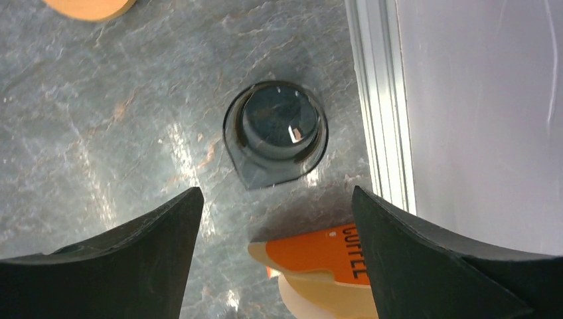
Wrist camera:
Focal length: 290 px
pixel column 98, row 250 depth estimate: 7 centimetres
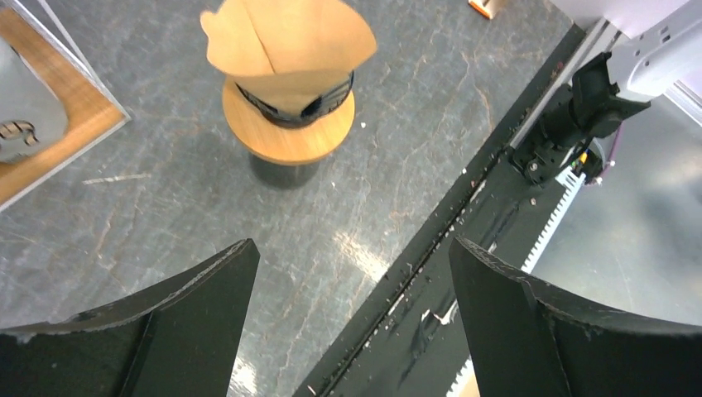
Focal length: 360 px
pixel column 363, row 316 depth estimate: 43 centimetres
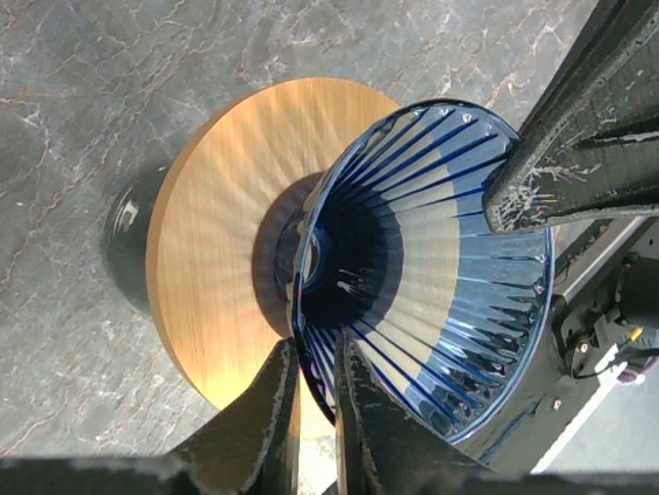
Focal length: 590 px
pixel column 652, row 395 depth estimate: 61 centimetres
